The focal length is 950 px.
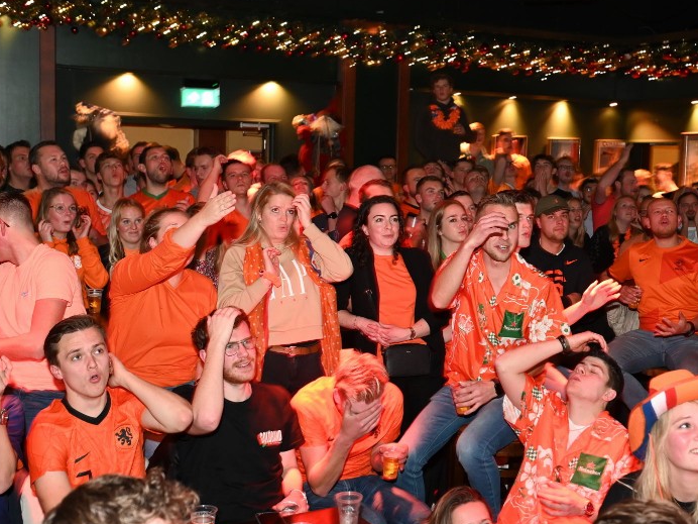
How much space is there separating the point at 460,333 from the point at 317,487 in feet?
3.80

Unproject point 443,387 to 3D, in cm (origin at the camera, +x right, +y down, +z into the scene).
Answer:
(48, 63, 478)

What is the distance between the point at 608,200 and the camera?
856cm

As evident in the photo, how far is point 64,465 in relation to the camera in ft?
10.5

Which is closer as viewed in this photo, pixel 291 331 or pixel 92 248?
pixel 291 331

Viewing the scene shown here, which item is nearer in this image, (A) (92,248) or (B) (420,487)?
(B) (420,487)

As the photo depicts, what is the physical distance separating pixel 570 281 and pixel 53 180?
3371 mm

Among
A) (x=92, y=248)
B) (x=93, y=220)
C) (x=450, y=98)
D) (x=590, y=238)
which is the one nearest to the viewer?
(x=92, y=248)

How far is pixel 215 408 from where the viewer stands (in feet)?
11.3

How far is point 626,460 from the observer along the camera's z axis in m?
3.64

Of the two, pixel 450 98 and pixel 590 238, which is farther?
pixel 450 98

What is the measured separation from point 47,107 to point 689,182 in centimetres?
838

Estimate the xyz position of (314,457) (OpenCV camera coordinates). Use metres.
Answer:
(-0.14, 0.82, 3.97)

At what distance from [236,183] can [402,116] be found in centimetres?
606

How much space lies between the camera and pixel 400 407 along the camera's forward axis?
4324mm

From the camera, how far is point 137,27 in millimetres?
10264

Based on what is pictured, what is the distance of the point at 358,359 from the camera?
13.1ft

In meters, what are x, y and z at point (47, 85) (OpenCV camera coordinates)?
(-3.29, -1.94, 10.62)

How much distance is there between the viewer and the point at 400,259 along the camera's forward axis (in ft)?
16.6

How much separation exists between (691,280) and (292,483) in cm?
326

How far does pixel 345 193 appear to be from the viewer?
6.98 meters

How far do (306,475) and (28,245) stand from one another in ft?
4.94

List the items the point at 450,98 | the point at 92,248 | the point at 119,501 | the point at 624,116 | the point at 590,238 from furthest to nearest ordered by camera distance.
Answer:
the point at 624,116 → the point at 450,98 → the point at 590,238 → the point at 92,248 → the point at 119,501
